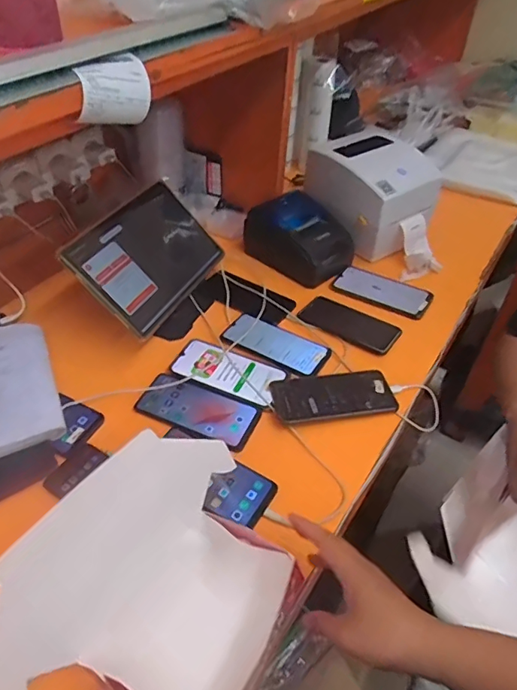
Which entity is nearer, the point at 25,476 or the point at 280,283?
the point at 25,476

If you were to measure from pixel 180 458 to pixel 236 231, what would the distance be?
625 mm

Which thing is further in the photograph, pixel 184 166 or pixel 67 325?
pixel 184 166

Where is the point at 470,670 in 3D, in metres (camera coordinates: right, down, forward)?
(0.156, 0.239, 0.368)

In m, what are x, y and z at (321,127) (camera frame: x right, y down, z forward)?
(0.144, -0.498, 1.142)

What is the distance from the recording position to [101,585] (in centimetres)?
44.7

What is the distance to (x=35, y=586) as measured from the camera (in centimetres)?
41.9

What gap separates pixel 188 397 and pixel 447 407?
1121mm

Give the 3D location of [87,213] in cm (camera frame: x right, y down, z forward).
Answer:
(-34.1, -26.2, 99.6)

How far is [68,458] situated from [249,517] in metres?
0.239

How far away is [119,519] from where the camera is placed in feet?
1.548

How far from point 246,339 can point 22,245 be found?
403 millimetres

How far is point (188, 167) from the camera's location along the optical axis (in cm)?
104.3

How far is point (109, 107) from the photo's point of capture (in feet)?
1.692

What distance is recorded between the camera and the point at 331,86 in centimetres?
107.2

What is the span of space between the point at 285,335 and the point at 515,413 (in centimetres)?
33.4

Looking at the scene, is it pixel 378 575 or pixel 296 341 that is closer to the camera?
pixel 378 575

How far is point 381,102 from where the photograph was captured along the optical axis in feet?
4.888

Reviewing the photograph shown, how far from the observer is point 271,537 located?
1.852 feet

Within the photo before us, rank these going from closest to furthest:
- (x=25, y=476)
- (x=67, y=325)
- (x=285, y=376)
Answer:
(x=25, y=476), (x=285, y=376), (x=67, y=325)

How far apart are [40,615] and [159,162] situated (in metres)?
0.799

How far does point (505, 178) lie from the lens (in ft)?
3.857

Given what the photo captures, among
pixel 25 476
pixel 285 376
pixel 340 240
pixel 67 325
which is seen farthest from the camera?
pixel 340 240
